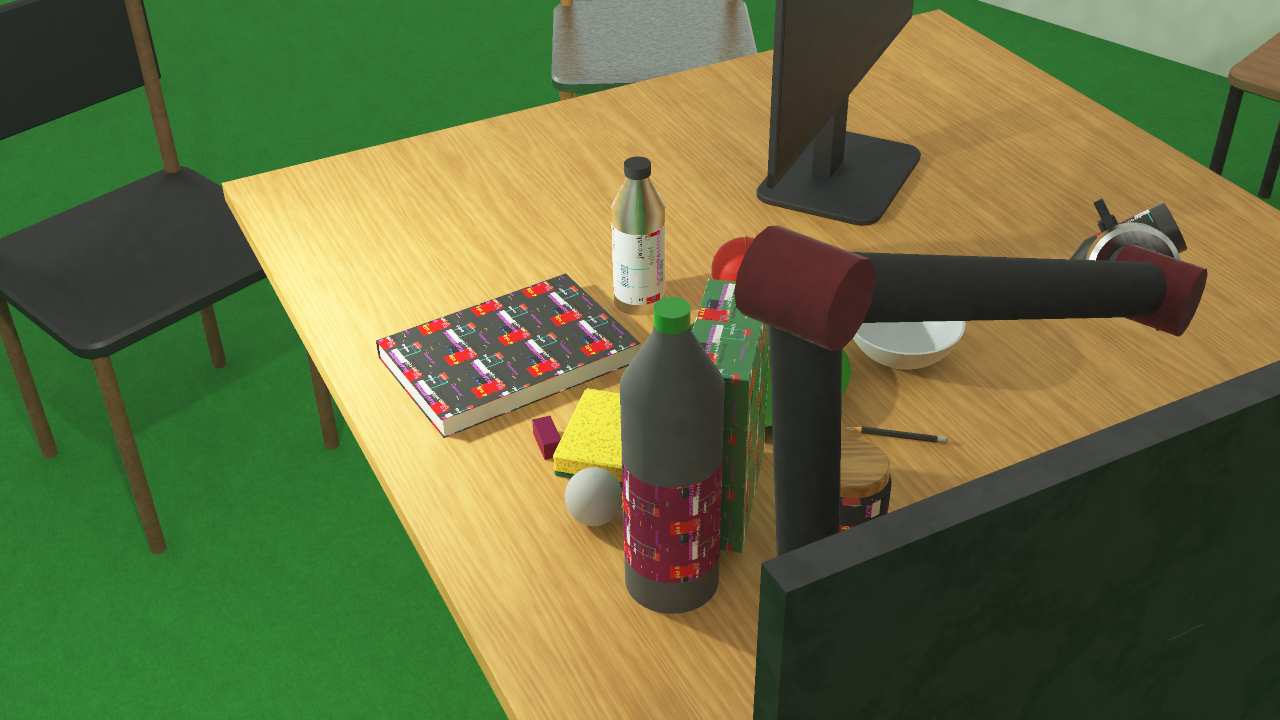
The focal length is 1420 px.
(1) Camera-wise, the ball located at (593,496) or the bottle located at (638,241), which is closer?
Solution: That would be the ball.
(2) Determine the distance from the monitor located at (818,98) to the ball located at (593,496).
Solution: Close to 0.64m.
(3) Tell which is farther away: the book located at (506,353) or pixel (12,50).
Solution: Pixel (12,50) is further.
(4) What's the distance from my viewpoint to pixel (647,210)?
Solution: Roughly 1.59m from the viewpoint.
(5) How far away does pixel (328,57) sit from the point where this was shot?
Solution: Depth: 4.10m.
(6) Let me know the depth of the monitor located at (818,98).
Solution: The camera is 1.73m from the monitor located at (818,98).
